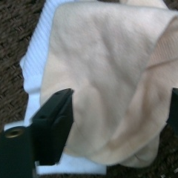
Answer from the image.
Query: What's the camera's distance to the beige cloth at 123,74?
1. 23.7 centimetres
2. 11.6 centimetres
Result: 2
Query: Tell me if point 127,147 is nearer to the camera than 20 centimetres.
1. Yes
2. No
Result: 1
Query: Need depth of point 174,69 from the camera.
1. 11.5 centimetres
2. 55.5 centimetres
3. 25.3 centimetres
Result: 1
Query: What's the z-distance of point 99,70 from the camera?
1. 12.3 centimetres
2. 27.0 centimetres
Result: 1
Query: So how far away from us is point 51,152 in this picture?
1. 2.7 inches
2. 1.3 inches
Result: 1
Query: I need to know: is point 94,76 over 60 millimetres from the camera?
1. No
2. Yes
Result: 2
